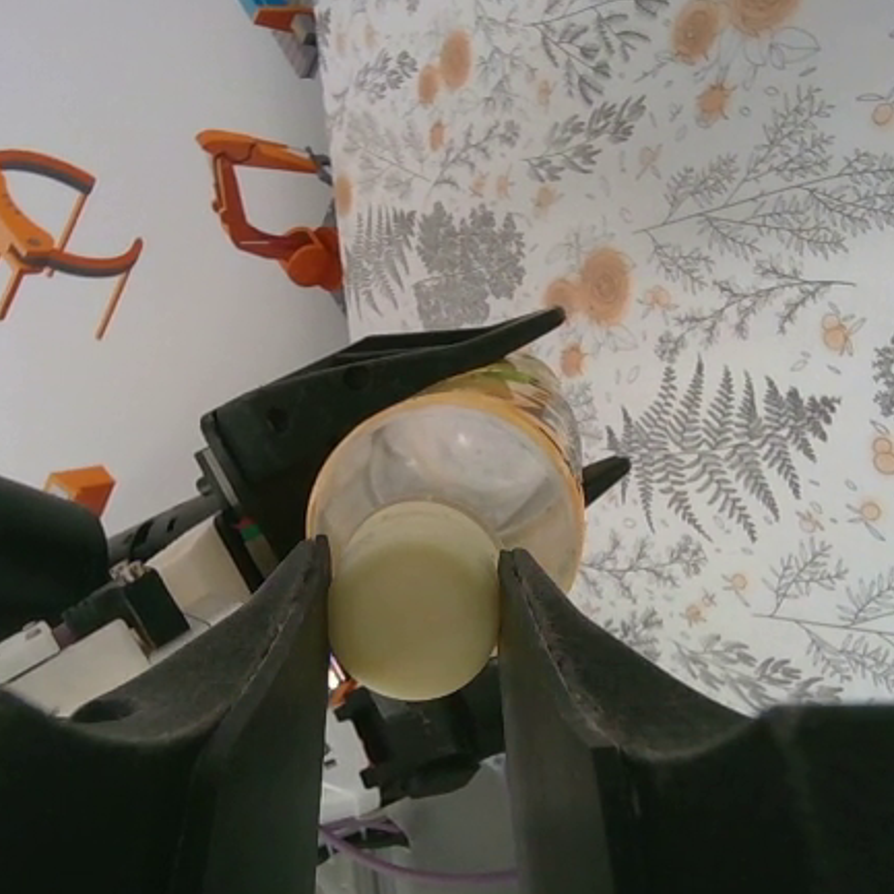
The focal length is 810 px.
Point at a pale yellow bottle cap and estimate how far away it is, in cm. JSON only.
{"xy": [416, 601], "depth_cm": 13.7}
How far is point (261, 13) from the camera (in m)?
0.807
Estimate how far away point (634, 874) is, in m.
0.061
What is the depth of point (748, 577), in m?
0.430
